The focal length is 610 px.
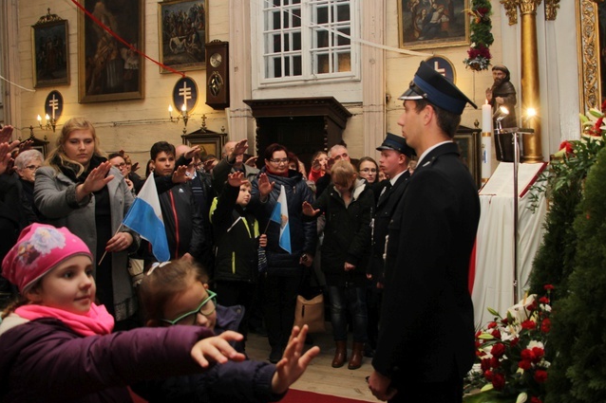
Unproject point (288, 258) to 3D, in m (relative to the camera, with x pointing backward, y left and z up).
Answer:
(-5.08, 0.12, -0.48)

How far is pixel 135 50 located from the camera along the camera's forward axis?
11861mm

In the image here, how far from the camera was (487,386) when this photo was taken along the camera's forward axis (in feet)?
7.97

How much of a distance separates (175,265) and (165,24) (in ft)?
34.6

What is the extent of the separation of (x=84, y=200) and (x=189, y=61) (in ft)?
28.1

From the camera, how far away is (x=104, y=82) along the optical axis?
12.4 meters

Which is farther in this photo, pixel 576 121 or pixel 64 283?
pixel 576 121

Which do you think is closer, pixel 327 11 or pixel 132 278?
pixel 132 278

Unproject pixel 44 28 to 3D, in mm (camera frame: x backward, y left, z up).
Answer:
(-13085, 5531, 3694)

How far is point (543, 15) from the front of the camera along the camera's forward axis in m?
7.77

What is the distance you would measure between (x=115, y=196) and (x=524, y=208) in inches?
162

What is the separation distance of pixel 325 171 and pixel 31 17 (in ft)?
32.5

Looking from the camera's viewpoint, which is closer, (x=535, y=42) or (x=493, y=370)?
(x=493, y=370)

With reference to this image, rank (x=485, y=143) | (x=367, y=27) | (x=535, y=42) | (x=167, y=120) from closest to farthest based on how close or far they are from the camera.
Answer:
(x=485, y=143) → (x=535, y=42) → (x=367, y=27) → (x=167, y=120)

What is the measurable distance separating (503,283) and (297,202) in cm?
218

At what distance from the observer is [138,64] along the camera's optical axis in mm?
11960

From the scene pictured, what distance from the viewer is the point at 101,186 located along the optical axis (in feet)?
10.2

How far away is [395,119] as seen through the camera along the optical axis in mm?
9904

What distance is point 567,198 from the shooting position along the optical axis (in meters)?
2.67

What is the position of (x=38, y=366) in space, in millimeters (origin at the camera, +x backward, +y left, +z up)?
(-1454, 631, -394)

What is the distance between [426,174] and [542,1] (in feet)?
22.2

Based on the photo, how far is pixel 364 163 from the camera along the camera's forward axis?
18.8ft

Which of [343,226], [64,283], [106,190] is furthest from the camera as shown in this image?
[343,226]
